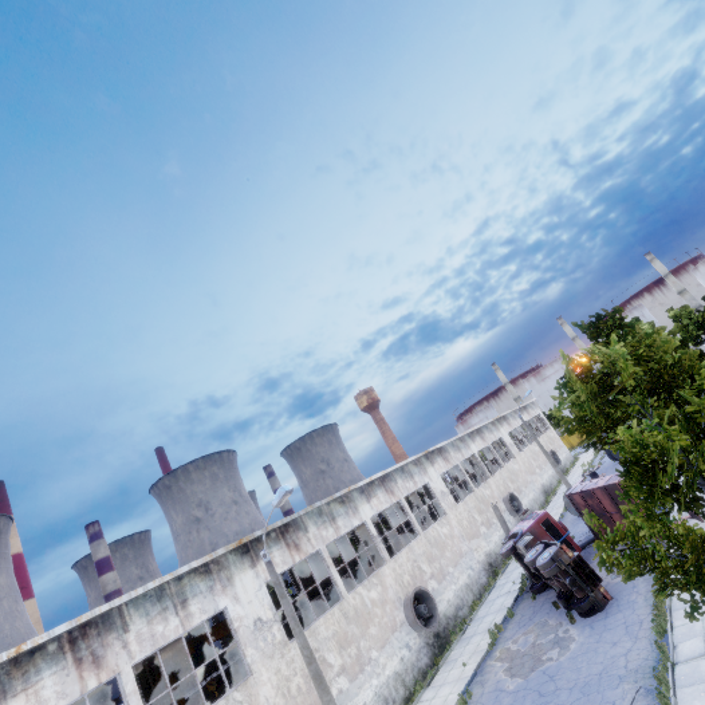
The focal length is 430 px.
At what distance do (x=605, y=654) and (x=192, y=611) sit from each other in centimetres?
1516

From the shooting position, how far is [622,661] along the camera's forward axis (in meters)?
13.9

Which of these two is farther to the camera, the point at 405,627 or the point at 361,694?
the point at 405,627

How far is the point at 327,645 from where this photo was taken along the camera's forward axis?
19.6m

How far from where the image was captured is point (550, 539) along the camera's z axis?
23.9 metres

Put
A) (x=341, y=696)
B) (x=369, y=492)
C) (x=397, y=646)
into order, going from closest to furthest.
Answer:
(x=341, y=696), (x=397, y=646), (x=369, y=492)

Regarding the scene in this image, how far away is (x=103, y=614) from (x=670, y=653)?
18247mm

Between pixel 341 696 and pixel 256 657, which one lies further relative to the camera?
pixel 341 696

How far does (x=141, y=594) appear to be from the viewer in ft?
53.3

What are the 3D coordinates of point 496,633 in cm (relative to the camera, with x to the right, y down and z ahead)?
(728, 1409, 2126)

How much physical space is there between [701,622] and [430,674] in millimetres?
13168

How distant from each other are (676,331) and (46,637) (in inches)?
2413

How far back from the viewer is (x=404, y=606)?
23.6 meters

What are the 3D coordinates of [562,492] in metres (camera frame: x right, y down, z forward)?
(22.33, 14.91, 44.25)

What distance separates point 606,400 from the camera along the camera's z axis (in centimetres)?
916

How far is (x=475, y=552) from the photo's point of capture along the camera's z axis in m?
30.8

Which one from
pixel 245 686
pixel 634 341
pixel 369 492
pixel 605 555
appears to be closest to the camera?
pixel 634 341

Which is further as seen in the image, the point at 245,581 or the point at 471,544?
the point at 471,544

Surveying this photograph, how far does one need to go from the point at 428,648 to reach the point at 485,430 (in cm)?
2502

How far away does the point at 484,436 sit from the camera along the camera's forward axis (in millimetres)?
43678

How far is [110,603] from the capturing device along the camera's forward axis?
596 inches

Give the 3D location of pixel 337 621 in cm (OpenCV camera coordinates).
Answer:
(-64, 1274, 2059)

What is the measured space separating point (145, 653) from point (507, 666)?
14240 millimetres
